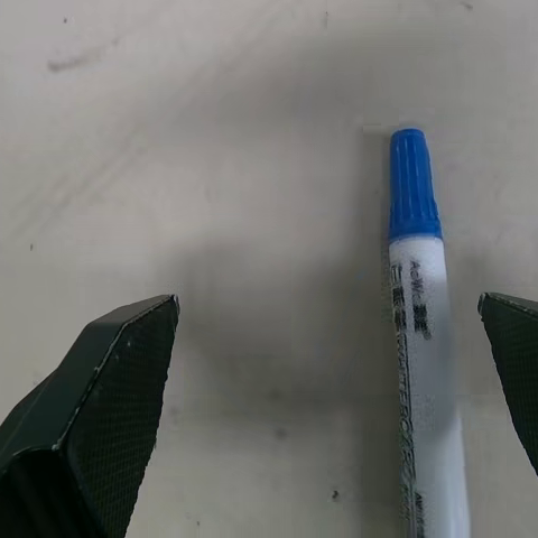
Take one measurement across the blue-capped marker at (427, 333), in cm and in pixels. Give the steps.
Real size ~ 1.2 cm
Edge pixels: (397, 336), (451, 332)
Size in the image = sqrt((451 - 397)**2 + (336 - 332)**2) = 54 px
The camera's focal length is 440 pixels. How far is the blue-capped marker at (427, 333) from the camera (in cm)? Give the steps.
Depth = focal length * real size / size in the image = 440 * 1.2 / 54 = 9.8 cm
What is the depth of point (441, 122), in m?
0.126
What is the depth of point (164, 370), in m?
0.092
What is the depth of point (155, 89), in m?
0.143
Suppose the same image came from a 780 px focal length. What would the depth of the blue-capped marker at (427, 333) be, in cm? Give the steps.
Depth = focal length * real size / size in the image = 780 * 1.2 / 54 = 17.3 cm
